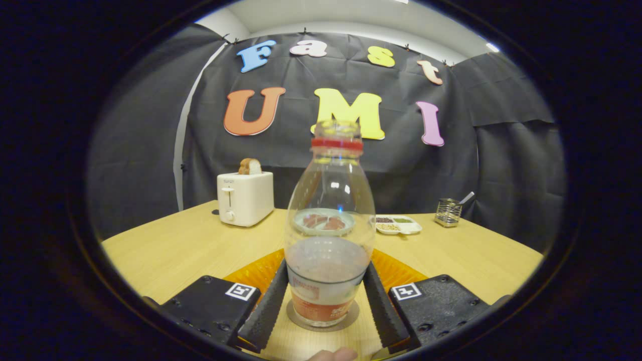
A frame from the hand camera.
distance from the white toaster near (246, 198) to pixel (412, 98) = 99.3 cm
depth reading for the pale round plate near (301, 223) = 9.1 cm
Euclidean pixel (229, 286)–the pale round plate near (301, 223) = 6.4 cm
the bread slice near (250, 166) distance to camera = 47.5 cm
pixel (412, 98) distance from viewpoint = 71.7 cm
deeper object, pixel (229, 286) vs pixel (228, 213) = pixel (228, 213)
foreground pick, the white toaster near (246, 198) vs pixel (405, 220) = the white toaster near (246, 198)
